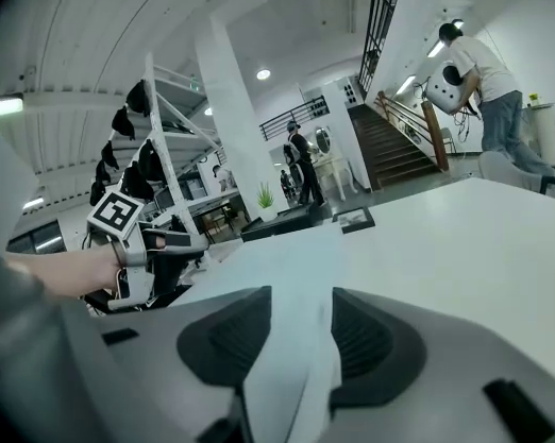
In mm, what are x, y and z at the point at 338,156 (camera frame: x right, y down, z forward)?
(1106, -1196, 2663)

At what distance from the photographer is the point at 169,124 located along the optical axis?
954mm

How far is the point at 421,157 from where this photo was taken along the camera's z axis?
2.249 metres

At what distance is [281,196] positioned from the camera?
1240 millimetres

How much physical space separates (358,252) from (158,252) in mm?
346

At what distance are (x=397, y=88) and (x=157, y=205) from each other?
27.036ft

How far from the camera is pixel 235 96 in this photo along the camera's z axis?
965 mm

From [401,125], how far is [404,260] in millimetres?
4696

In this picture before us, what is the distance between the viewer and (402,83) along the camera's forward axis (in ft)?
8.643

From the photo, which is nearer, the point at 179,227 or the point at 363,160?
the point at 179,227

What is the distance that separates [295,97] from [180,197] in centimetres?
671.1

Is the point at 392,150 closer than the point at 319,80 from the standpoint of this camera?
Yes

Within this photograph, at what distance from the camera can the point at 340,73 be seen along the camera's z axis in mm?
4464

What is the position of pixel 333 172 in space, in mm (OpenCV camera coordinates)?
(999, -887, 2698)

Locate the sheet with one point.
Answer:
(288, 288)

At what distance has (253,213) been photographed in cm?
115.6

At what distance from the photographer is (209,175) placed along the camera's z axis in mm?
6065
